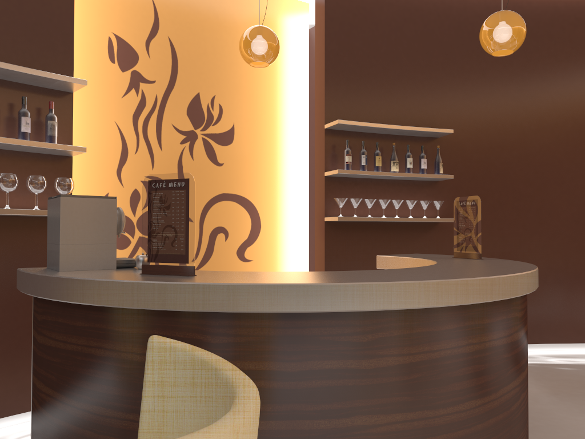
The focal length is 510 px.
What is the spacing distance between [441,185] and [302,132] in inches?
61.9

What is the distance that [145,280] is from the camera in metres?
1.83

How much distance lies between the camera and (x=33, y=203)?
3.35 m

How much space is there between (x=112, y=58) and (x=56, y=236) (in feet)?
8.78

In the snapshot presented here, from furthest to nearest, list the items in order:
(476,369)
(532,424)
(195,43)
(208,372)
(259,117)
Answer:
1. (259,117)
2. (195,43)
3. (532,424)
4. (476,369)
5. (208,372)

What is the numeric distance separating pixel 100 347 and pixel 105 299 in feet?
0.71

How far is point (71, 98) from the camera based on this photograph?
353 cm

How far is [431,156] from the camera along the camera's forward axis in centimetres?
515

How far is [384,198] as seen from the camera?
16.3 ft

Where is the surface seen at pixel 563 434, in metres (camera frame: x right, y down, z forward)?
(1.71, 1.36, 3.20)

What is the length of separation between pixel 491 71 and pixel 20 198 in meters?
4.59

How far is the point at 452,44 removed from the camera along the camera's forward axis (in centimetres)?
525

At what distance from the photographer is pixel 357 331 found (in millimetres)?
1810

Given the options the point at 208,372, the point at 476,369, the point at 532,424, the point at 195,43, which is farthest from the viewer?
the point at 195,43

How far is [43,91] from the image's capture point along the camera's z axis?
3.40 metres

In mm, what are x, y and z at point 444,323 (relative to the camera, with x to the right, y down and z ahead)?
(580, 399, 1938)

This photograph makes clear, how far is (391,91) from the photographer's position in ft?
16.5

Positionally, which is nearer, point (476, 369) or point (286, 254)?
point (476, 369)

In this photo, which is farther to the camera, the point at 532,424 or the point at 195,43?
the point at 195,43

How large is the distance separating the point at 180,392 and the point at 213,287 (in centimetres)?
59

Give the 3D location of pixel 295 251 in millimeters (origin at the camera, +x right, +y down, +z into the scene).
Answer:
(34, 341, 5442)

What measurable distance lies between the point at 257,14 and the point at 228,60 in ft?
2.08
